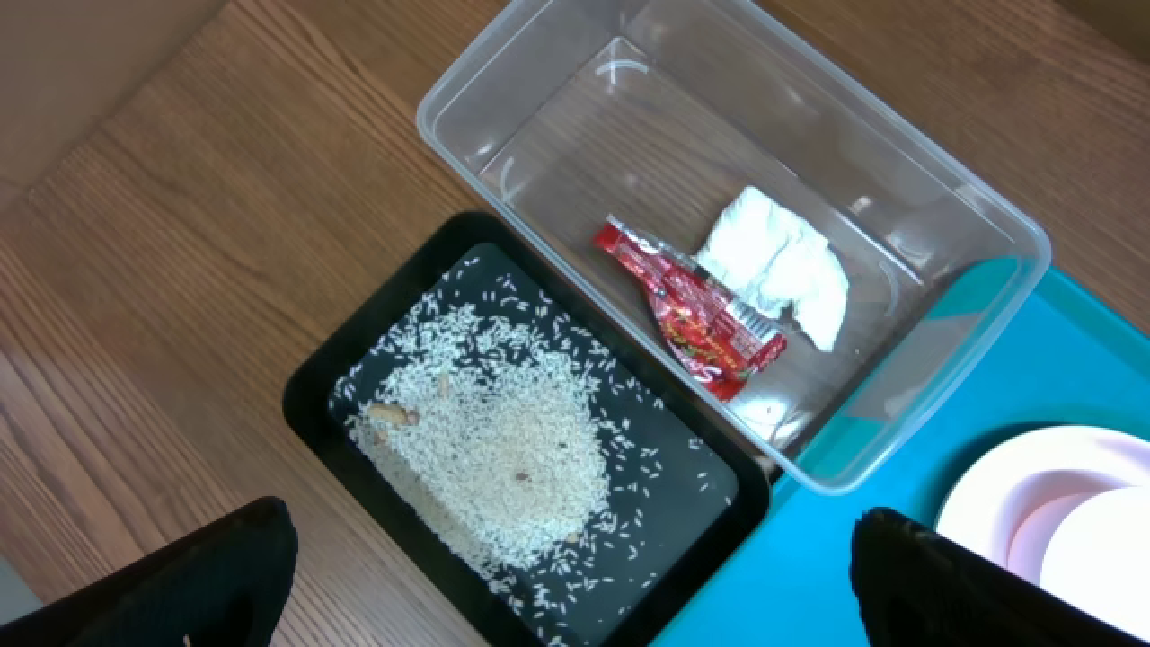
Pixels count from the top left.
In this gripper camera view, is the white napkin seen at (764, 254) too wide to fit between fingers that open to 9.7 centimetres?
No.
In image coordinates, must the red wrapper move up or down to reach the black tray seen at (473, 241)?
Up.
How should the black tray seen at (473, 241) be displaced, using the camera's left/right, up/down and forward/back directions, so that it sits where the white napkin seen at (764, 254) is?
Right by 19.4 centimetres / down by 1.5 centimetres / back by 4.7 centimetres.
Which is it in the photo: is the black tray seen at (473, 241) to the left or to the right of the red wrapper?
Left.
